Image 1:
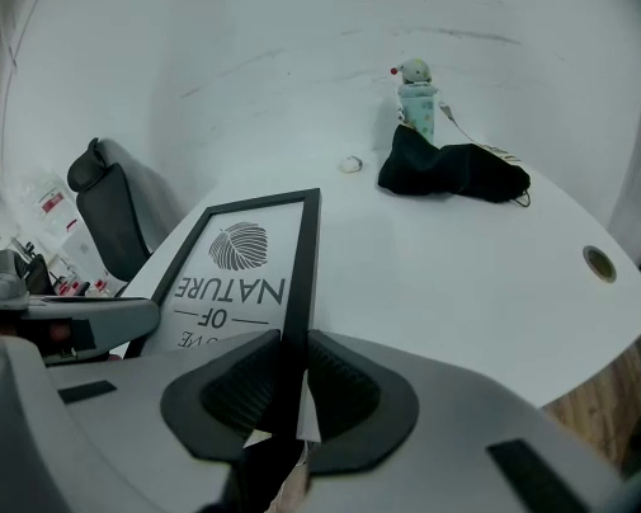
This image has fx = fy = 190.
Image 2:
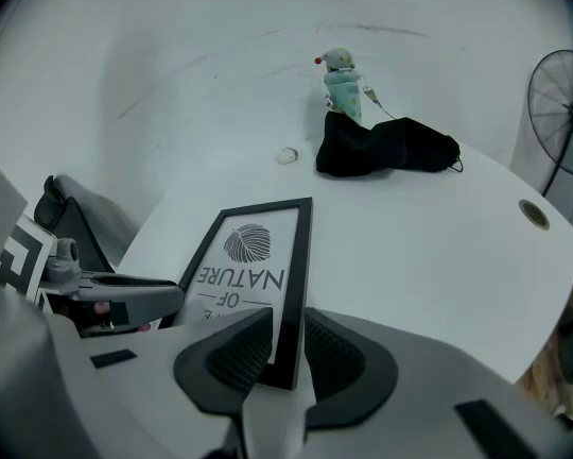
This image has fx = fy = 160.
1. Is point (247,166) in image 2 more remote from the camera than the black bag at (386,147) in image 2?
yes
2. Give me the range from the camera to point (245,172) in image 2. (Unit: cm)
about 38.5 cm
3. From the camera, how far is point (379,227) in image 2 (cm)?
about 17.0 cm
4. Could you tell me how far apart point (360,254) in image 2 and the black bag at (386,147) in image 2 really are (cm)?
about 17.4 cm
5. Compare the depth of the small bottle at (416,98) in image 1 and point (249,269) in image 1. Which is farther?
the small bottle at (416,98) in image 1
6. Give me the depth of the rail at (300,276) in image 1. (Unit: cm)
about 13.6 cm
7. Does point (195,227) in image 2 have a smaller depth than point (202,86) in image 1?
yes
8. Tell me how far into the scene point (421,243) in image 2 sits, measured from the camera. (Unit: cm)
about 14.0 cm
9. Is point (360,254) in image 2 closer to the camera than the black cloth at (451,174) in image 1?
yes
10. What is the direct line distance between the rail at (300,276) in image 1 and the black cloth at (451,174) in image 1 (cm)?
about 28.9 cm
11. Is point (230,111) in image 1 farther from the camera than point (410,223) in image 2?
yes
